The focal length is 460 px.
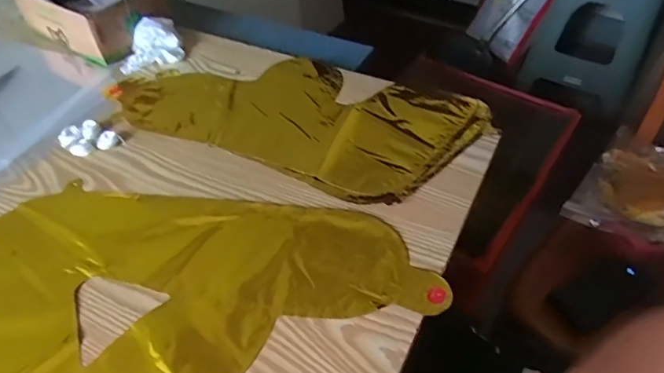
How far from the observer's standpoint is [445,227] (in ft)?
1.348

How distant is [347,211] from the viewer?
0.428 m

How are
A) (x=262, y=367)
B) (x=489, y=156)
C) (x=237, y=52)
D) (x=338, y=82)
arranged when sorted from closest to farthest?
(x=262, y=367) → (x=489, y=156) → (x=338, y=82) → (x=237, y=52)

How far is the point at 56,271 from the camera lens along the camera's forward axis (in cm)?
39.5

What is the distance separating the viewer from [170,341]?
1.138 ft

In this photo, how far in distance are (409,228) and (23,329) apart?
323 mm

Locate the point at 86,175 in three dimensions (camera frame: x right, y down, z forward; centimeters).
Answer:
(-25.4, -1.1, 47.6)

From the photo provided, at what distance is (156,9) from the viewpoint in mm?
664

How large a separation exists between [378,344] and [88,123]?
40.2 cm

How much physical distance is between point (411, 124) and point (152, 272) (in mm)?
301

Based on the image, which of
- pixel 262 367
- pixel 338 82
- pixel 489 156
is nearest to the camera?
pixel 262 367

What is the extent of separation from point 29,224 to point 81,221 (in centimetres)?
4.9

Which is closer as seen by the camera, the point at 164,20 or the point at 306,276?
the point at 306,276

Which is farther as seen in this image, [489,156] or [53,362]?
[489,156]

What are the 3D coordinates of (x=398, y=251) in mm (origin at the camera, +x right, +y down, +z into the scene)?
(57, 56, 395)

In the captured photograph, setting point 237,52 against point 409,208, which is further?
point 237,52

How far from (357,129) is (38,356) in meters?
0.357

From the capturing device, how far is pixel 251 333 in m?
0.348

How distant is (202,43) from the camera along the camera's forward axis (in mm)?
658

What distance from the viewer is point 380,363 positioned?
1.083 feet

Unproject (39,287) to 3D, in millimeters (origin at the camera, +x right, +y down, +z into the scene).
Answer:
(-244, 85, 385)

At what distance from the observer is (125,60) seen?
0.619m

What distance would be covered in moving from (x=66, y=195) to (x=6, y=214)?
5.3cm
